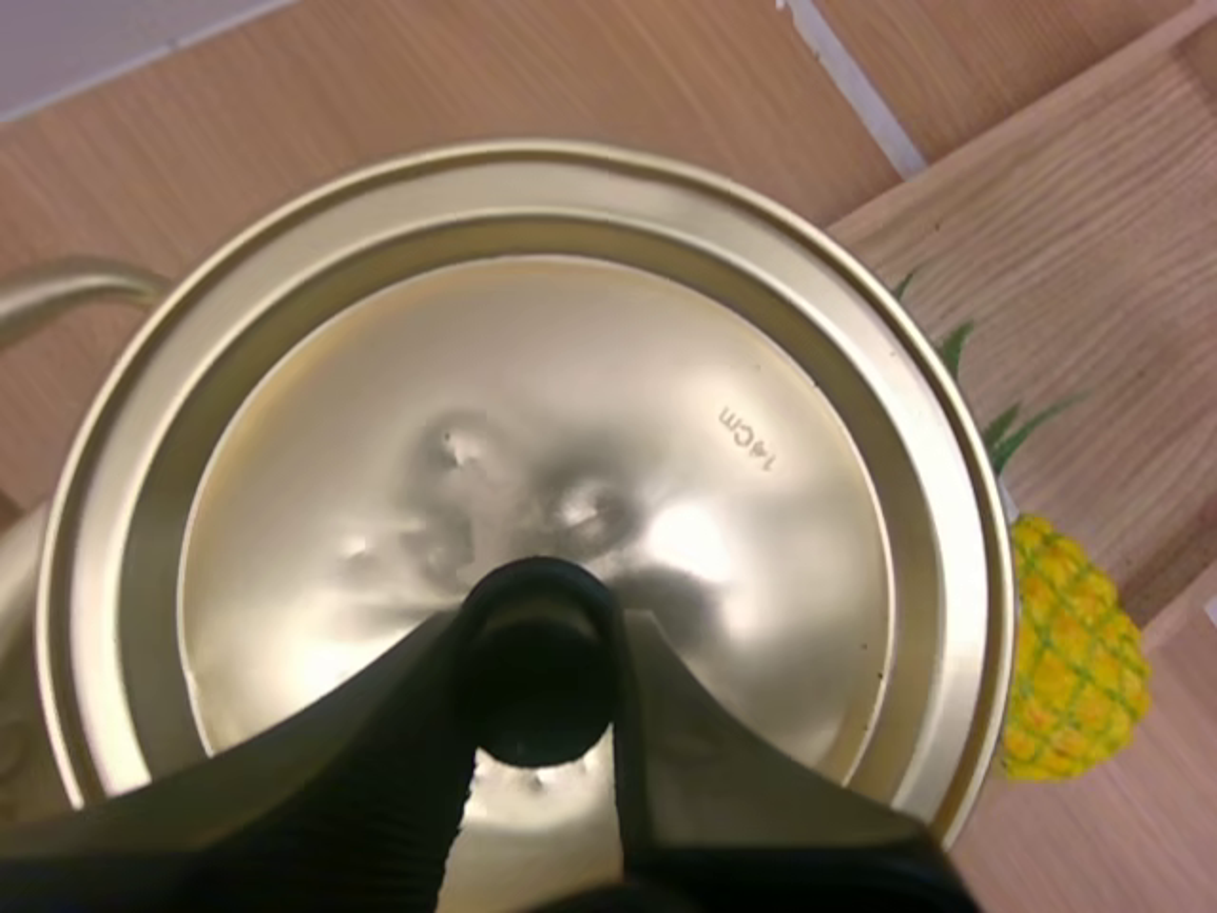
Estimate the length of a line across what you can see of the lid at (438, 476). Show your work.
Actual size: about 16.3 cm
Edges: (74, 462), (995, 499)
Apparent size = sqrt((995 - 74)^2 + (499 - 462)^2) = 922 px
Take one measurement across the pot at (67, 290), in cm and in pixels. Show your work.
Actual size: about 16.4 cm
Edges: (68, 463), (1001, 502)
Apparent size = sqrt((1001 - 68)^2 + (502 - 463)^2) = 934 px
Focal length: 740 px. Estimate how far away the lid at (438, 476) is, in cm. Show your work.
Depth = focal length * actual size / apparent size = 740 * 16.3 / 922 = 13.1 cm
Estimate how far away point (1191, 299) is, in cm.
26.3
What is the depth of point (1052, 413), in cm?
24.4
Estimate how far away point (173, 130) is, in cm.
21.0
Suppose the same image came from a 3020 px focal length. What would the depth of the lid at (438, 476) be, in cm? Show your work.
Depth = focal length * actual size / apparent size = 3020 * 16.3 / 922 = 53.4 cm
